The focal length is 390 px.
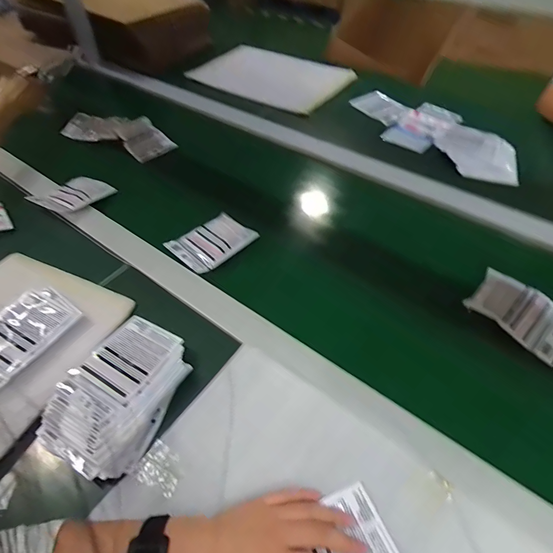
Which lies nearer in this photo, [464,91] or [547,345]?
[547,345]

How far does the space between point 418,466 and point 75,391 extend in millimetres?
405

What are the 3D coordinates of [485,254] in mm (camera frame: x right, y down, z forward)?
(393, -42, 728)

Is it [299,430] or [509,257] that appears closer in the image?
[299,430]

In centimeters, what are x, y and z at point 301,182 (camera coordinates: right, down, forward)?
(16.2, -61.5, 253.8)

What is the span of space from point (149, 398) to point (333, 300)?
400 mm

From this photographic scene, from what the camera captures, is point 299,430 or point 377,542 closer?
point 377,542

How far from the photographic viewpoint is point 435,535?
0.388m

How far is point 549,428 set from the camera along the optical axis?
0.687 meters

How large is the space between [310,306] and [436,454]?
1.204 ft

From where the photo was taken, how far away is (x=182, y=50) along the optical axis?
1166 mm

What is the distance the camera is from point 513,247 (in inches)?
28.22

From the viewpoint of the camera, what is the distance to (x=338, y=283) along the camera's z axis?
0.746 meters

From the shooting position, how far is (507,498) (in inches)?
15.41

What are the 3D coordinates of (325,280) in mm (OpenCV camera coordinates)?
(94, 7, 741)

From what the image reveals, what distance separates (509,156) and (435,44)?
43.7cm

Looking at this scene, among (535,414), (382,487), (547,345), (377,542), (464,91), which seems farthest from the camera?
(464,91)

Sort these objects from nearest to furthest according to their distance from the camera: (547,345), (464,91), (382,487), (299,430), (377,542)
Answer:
(377,542)
(382,487)
(299,430)
(547,345)
(464,91)

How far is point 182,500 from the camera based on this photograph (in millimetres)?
416

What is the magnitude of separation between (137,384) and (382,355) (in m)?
0.493

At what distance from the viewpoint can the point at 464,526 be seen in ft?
1.270

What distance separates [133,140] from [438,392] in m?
0.845

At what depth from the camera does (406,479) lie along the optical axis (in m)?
0.417
